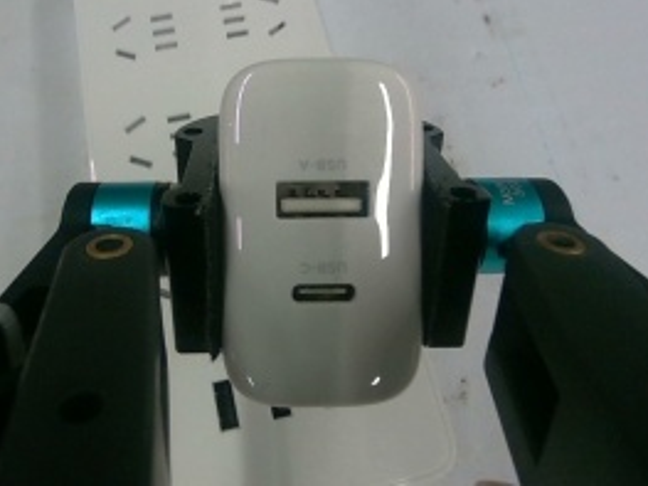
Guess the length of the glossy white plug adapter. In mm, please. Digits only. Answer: 61
